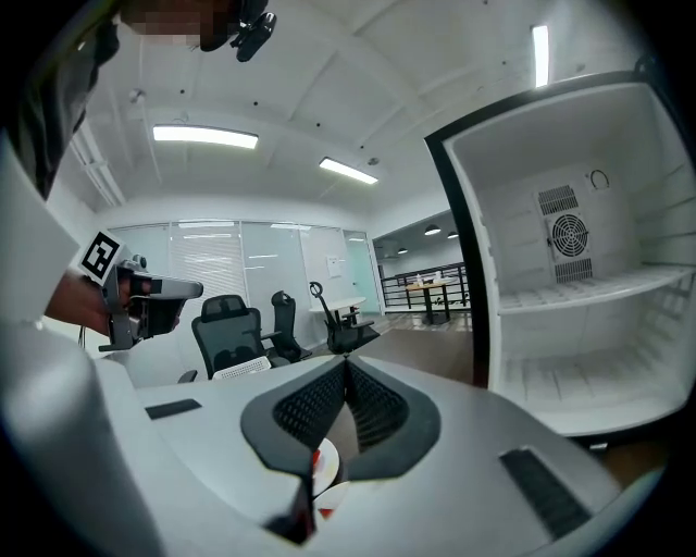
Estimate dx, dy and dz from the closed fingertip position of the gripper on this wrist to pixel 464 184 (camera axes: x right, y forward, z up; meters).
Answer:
(0.156, 0.059, 0.169)

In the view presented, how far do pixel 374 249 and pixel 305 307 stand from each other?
2.55 metres

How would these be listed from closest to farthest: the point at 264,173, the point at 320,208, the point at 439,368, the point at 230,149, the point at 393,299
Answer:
the point at 439,368 → the point at 230,149 → the point at 264,173 → the point at 320,208 → the point at 393,299

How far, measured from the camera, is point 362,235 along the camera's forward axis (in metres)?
4.43

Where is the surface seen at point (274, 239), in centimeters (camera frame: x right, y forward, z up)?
(-129.8, 276.6, 64.6)

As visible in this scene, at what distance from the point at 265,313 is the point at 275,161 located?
2.83 m

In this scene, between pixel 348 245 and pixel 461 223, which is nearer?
pixel 461 223

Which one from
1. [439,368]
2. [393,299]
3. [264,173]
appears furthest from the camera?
[393,299]

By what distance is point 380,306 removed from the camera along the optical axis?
431.6 centimetres

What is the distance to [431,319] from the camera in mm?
2840

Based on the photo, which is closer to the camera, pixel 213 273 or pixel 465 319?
pixel 213 273

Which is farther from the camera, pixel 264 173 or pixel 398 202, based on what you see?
pixel 398 202

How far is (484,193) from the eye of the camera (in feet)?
0.92

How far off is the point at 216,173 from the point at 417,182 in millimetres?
3998

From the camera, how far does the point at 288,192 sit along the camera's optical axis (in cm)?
307.5

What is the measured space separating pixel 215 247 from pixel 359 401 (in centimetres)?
288.7

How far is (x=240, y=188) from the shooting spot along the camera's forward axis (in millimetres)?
2450

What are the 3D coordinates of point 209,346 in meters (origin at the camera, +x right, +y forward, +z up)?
(-1.003, 0.934, -0.515)

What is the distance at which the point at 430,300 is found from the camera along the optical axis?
2855 mm

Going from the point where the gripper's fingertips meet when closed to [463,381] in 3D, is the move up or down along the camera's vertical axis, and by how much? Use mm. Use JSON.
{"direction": "down", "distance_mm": 218}

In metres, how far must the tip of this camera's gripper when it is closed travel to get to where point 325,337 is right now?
3.23

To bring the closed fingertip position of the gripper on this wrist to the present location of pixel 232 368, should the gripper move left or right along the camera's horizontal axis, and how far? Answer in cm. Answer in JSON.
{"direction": "left", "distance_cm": 73.6}

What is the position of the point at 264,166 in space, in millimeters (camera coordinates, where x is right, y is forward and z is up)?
(-1633, 2712, 2165)

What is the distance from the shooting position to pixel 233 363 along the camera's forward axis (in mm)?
1001

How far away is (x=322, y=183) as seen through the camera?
11.665 feet

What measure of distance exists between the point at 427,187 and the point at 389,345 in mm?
3623

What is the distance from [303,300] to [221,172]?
9.258 ft
